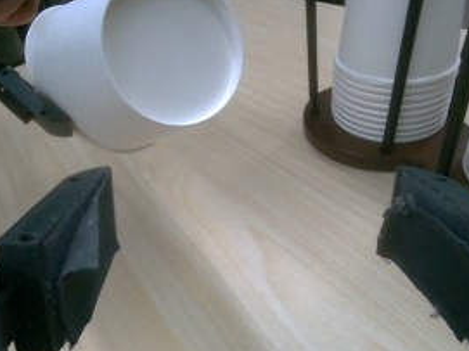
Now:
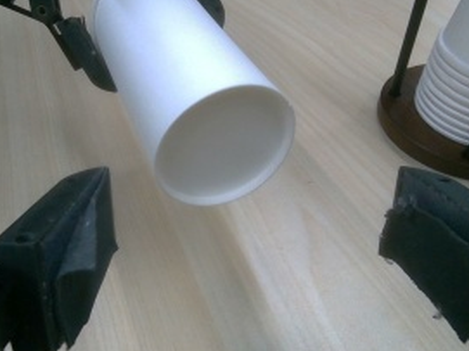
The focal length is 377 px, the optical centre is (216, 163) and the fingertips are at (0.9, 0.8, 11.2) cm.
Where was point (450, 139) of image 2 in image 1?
[367, 140]
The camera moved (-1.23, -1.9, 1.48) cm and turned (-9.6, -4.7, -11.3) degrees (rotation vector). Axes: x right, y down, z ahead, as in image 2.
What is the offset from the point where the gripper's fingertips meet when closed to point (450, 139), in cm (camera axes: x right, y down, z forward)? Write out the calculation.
Match in image 1: (367, 140)
Lens distortion: small
With the camera's turn undone = (367, 140) rotated by (9.6, 4.7, 11.3) degrees = (415, 109)
Shift in x = 415 − 450 = -35 px
Pixels from centre = 415 − 216 = 199 px
Depth = (focal length × move right − pixels from centre × move ahead) ÷ shift = (377 × (-1.23) − 199 × 1.48) ÷ (-35) = (-463.71 − 294.52) ÷ (-35) = -758.23 ÷ (-35) = 21.7 cm
Right of the camera = (x − centre x) × depth ÷ focal length = (450 − 216) × 21.7 ÷ 377 = 13.5 cm
Down from the camera = (y − centre y) × depth ÷ focal length = (139 − 163) × 21.7 ÷ 377 = -1.4 cm
From the fingertips = (right, down, depth) − fingertips = (13.5, -1.4, 21.7) − (0.9, 0.8, 11.2) = (12.6, -2.2, 10.5) cm
Between the fingers? no
